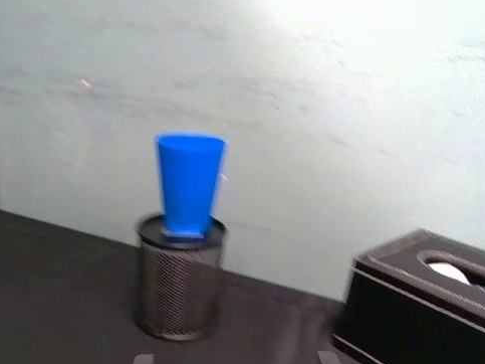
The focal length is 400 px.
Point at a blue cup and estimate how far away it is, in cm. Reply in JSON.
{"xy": [190, 158], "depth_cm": 32.6}
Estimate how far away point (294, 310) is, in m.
0.43
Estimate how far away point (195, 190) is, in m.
0.34
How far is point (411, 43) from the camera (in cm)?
54.2
